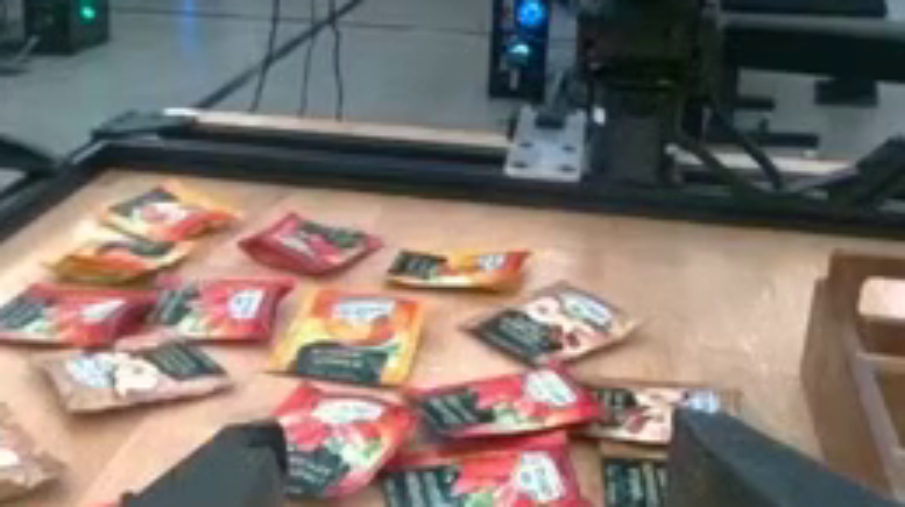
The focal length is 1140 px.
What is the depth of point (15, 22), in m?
4.946
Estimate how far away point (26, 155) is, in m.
0.731
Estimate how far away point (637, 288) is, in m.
0.626
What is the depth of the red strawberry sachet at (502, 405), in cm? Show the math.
Physical span ~ 7.5 cm
Endpoints: (424, 419), (593, 391)
Span in pixels = sqrt((593 - 424)**2 + (419 - 391)**2) = 171 px
Depth = focal length * physical span / span in pixels = 1140 * 7.5 / 171 = 50.0 cm
